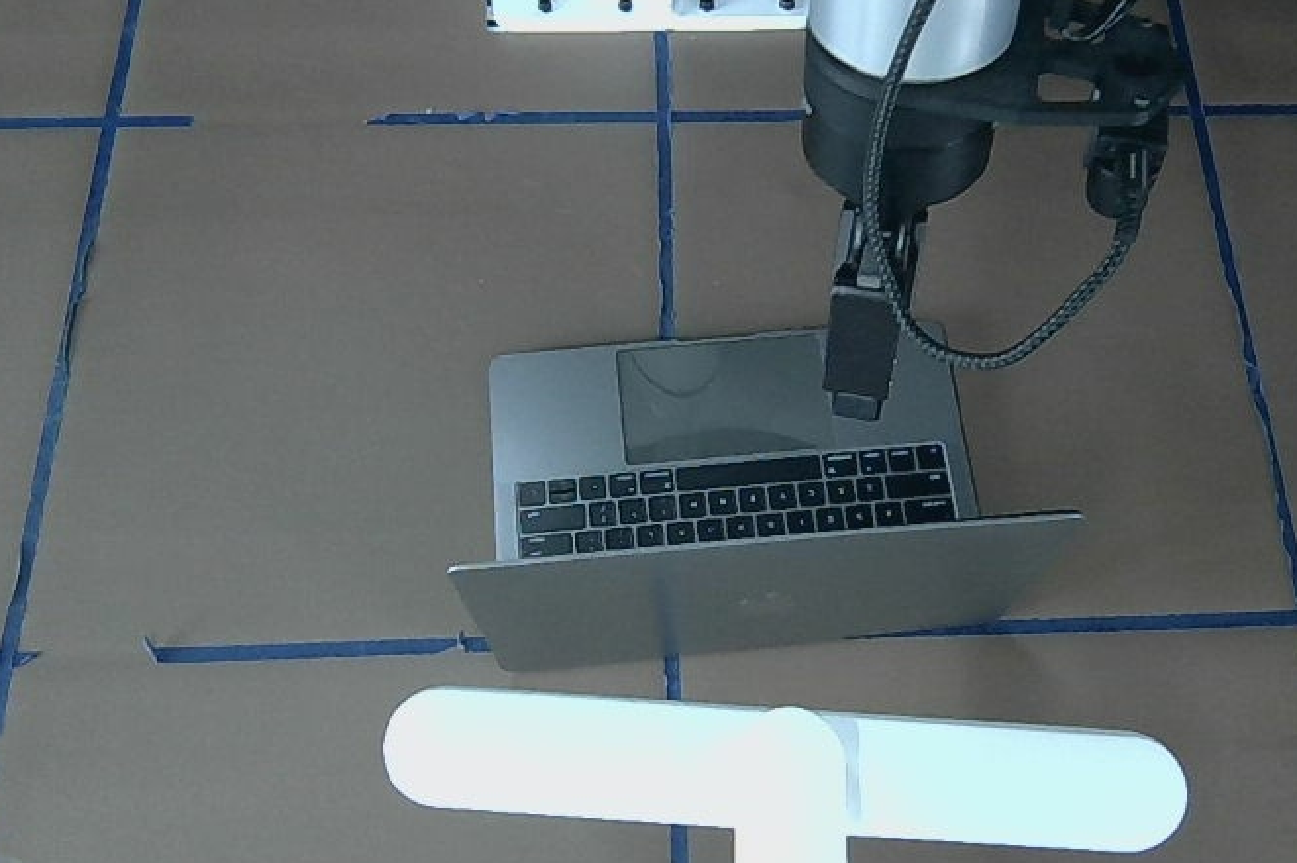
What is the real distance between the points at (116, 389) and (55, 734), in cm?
22.7
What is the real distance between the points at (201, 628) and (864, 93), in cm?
55.7
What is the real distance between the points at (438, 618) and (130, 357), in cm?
28.1
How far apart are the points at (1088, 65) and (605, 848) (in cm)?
51.2
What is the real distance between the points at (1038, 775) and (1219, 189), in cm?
66.3
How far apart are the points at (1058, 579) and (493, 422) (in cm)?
37.8
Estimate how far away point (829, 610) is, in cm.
84.3
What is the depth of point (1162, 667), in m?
0.843
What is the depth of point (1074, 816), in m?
0.462
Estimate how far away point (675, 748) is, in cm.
46.7
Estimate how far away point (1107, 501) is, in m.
0.886
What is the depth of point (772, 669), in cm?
83.2
